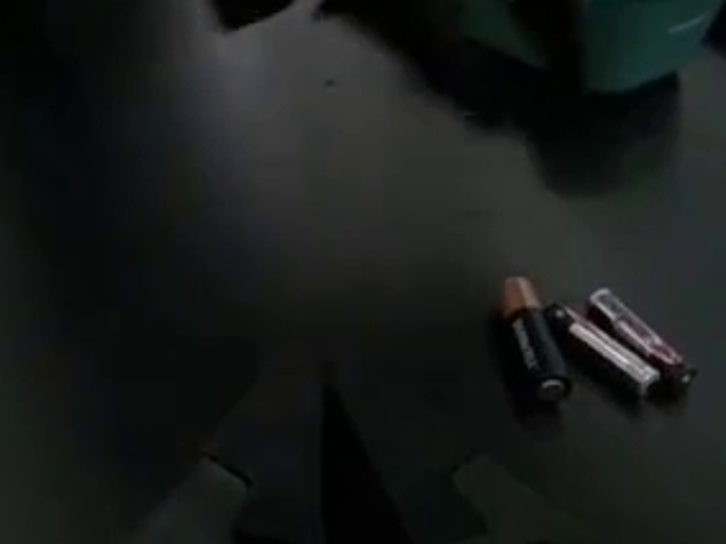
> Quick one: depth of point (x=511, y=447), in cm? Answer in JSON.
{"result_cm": 27.1}
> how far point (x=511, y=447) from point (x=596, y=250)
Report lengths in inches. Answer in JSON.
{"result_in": 4.6}
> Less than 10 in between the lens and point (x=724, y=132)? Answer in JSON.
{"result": false}
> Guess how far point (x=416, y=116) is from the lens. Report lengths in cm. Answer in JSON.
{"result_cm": 42.9}
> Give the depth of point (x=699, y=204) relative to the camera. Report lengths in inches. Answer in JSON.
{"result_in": 15.3}
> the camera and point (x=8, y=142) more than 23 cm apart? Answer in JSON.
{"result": true}
